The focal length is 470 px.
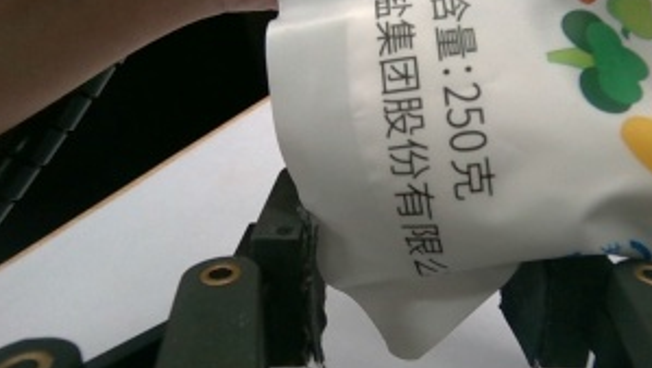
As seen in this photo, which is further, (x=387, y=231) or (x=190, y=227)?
(x=190, y=227)

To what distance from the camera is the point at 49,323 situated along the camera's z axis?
292 millimetres

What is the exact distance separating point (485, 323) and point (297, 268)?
0.157 metres

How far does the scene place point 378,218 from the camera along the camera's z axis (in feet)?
0.257

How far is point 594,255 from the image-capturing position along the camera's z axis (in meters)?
0.074

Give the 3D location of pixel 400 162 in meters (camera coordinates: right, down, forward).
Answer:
(0.012, -0.003, 0.073)

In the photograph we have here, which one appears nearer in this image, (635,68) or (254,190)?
(635,68)

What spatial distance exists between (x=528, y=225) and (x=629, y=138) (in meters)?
0.020

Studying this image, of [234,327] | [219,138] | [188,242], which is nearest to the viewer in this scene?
[234,327]

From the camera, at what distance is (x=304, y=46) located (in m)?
0.075

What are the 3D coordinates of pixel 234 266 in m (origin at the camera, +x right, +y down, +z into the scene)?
(-0.014, 0.013, 0.077)

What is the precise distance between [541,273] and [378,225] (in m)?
0.029

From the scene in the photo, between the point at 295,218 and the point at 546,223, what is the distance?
4.1 cm

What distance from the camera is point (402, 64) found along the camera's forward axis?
0.234 ft

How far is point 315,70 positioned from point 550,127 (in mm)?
37

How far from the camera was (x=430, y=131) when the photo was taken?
7.1 centimetres

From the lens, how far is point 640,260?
7.2 centimetres

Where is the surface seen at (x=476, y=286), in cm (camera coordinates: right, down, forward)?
(2.8, 1.9, 8.7)

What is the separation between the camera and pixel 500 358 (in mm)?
191

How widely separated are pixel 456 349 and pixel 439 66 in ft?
0.535

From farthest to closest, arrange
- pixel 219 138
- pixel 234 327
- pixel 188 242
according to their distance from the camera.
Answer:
pixel 219 138 > pixel 188 242 > pixel 234 327

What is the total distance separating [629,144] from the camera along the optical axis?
6.7 cm

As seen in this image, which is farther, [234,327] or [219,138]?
[219,138]
